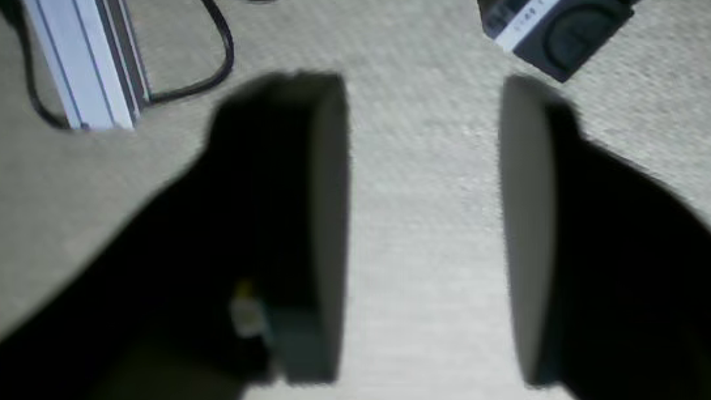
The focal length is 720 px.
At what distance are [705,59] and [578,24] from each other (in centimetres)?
17.7

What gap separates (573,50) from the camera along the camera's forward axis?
610 mm

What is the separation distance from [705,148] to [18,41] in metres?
0.709

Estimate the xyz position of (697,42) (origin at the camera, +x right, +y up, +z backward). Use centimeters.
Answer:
(33.4, 15.3, -66.7)

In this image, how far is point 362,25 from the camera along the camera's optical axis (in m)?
0.663

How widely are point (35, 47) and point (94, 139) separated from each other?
0.366 feet

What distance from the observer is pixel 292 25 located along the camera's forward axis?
667 millimetres

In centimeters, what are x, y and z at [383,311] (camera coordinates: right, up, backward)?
(3.8, -14.0, -90.2)

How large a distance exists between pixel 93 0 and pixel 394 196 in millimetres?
352

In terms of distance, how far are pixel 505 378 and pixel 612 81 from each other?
46.1 cm

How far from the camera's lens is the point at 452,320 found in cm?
91.0

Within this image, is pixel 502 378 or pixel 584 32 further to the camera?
pixel 502 378

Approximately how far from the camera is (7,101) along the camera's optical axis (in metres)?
0.767

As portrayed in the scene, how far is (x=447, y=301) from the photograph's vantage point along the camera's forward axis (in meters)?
0.886

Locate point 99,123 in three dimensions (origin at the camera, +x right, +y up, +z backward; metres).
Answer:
(-0.234, 0.071, -0.688)

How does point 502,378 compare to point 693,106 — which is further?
point 502,378

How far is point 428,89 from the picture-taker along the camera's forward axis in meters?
0.702

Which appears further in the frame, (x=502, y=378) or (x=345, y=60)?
(x=502, y=378)

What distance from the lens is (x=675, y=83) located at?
697 millimetres

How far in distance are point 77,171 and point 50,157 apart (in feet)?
0.102

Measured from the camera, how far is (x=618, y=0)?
1.919 feet
